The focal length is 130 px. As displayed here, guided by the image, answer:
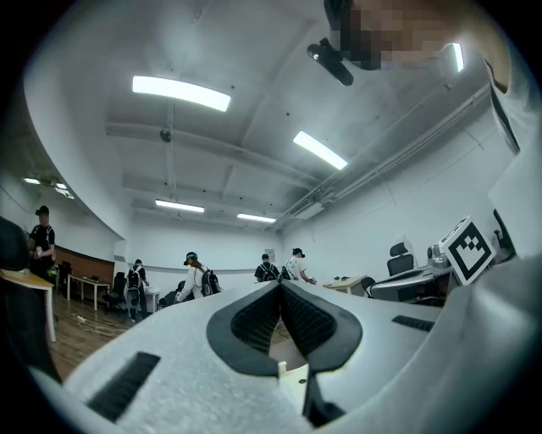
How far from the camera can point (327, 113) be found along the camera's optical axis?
194.2 centimetres

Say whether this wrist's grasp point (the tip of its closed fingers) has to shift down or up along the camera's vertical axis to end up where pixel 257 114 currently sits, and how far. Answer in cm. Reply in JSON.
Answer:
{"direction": "up", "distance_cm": 185.1}

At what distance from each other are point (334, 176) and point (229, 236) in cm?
389.9

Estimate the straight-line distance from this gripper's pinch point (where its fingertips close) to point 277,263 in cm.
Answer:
522.1

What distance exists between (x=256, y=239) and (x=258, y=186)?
225.3 cm

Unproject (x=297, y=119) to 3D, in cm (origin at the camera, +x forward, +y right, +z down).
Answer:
(207.1, 41.6, -185.7)

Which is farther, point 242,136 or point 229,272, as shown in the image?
point 229,272

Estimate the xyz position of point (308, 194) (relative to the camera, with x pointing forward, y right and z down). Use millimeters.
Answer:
(3092, 816, -575)

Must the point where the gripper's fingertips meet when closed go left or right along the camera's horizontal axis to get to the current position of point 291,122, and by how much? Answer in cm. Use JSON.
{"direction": "right", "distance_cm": 29.7}

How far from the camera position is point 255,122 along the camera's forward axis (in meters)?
2.01

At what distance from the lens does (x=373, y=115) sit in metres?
1.87

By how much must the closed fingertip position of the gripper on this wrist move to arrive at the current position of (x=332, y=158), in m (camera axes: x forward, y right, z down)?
(1.866, 0.961, -1.075)

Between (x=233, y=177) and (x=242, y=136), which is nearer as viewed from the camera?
(x=242, y=136)

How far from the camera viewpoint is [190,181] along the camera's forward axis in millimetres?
2886

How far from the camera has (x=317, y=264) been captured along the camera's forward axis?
384.2 centimetres

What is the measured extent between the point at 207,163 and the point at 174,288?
144.75 inches

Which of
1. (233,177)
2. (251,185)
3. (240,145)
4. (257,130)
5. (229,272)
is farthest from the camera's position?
(229,272)

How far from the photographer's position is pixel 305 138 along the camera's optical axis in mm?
1634

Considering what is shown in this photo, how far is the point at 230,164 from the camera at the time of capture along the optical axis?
2.73 meters

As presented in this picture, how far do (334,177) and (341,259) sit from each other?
7.323 feet

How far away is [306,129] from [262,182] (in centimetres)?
170.3

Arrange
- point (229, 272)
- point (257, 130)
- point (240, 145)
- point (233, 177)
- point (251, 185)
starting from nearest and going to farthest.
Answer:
1. point (257, 130)
2. point (240, 145)
3. point (233, 177)
4. point (251, 185)
5. point (229, 272)

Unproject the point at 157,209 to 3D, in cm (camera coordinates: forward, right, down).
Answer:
(317.7, -368.0, -24.8)

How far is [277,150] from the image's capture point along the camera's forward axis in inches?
104.16

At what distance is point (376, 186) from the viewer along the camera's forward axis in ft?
8.66

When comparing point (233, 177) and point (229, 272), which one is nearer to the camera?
point (233, 177)

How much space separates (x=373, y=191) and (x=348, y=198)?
0.70 metres
